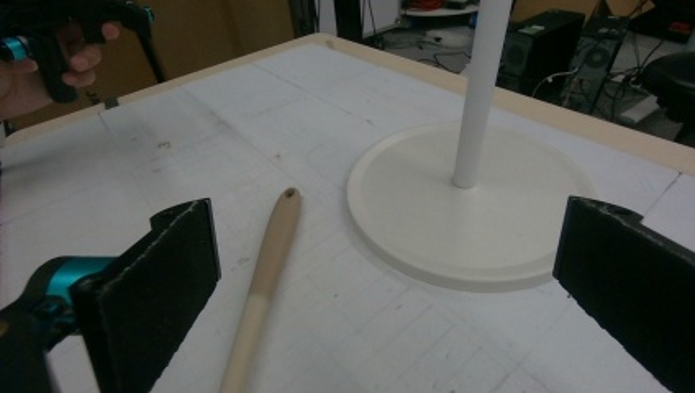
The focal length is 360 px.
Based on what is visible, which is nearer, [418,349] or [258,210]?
[418,349]

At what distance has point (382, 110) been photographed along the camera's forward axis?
1.472 ft

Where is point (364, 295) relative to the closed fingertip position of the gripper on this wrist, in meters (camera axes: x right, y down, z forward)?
(0.003, 0.062, 0.132)

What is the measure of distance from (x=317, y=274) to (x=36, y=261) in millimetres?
247

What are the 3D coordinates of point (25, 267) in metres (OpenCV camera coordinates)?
(-0.270, 0.060, 0.297)

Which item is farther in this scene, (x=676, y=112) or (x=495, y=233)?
(x=676, y=112)

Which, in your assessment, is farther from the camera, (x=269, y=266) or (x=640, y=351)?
(x=269, y=266)

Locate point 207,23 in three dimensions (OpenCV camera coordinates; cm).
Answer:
(-67.7, -83.8, 171.9)

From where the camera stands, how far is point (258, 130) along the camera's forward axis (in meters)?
0.44

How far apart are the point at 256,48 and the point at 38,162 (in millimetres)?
1686

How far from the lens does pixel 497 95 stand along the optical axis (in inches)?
17.70

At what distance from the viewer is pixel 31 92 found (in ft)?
1.17

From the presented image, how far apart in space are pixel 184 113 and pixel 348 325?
40.9 centimetres

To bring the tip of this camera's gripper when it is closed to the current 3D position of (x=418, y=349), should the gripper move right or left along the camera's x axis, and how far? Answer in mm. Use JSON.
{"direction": "right", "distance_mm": 34}

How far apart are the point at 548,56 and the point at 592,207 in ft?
5.53

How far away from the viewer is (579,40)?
138.2 centimetres

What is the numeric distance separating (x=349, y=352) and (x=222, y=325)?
8.9cm

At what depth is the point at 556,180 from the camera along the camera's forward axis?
0.973 ft

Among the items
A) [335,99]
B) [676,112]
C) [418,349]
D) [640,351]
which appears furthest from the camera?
[676,112]

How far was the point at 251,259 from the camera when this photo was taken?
0.917 ft

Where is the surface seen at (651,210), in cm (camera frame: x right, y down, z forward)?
(23.8, 1.1, 27.6)

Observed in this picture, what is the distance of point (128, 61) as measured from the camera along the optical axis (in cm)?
165.1

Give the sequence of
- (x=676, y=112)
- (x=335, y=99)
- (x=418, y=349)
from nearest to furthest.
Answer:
(x=418, y=349)
(x=335, y=99)
(x=676, y=112)

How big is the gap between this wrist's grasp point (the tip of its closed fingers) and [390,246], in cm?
15.2

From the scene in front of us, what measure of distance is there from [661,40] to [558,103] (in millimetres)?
1086

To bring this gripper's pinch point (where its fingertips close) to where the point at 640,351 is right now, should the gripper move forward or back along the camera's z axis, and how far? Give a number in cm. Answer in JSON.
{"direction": "back", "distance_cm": 4.0}

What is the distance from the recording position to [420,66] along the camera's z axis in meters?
0.56
